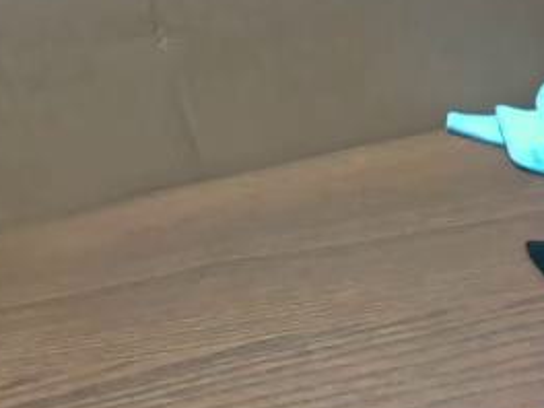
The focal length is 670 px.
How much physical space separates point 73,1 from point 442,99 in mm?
338

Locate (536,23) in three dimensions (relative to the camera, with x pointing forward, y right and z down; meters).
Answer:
(0.593, 0.221, -0.152)

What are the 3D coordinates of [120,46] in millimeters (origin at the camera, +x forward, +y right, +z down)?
(585, -136, -141)

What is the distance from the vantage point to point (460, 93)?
0.62m

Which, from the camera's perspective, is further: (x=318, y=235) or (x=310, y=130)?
(x=310, y=130)

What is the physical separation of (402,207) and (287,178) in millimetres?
126

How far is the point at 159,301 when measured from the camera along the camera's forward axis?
471 millimetres

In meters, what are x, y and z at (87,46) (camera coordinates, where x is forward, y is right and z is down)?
(0.584, -0.165, -0.141)

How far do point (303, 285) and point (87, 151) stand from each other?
28.8 cm

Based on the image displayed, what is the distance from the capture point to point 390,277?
436 millimetres

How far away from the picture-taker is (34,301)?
0.51 m

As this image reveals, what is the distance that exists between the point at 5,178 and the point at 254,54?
274 millimetres

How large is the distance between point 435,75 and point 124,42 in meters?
0.28

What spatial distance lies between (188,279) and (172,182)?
0.18 metres

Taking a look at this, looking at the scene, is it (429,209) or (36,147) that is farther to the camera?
(36,147)

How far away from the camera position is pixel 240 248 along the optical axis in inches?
20.24

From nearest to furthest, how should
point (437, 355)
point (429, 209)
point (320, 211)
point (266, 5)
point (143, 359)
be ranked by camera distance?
point (437, 355), point (143, 359), point (429, 209), point (320, 211), point (266, 5)

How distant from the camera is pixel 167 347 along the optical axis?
1.384 ft

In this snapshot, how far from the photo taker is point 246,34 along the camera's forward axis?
586 millimetres

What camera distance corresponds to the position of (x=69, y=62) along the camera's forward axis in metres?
0.59

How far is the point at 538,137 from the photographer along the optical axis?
20.27 inches

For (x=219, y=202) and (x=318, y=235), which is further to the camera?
(x=219, y=202)

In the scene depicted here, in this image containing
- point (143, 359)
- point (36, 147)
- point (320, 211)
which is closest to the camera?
point (143, 359)
